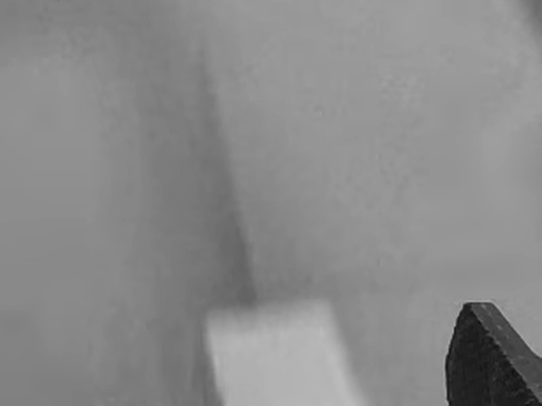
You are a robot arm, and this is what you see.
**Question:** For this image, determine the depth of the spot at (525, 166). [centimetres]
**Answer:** From where the picture was taken, the spot at (525, 166) is about 67 centimetres away.

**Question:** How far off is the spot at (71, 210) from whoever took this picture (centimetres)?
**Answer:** The spot at (71, 210) appears at a camera distance of 57 centimetres.

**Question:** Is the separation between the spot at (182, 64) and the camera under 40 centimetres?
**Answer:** no

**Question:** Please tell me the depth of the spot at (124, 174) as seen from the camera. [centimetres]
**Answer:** The spot at (124, 174) sits 59 centimetres from the camera.

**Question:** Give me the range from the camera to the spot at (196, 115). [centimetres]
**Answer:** In camera coordinates, the spot at (196, 115) has a depth of 64 centimetres.

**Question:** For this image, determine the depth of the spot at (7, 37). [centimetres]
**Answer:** Measured from the camera, the spot at (7, 37) is 65 centimetres away.

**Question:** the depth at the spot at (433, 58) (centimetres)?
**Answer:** The camera is separated from the spot at (433, 58) by 72 centimetres.

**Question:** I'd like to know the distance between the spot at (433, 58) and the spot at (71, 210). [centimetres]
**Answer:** The direct distance between the spot at (433, 58) and the spot at (71, 210) works out to 36 centimetres.

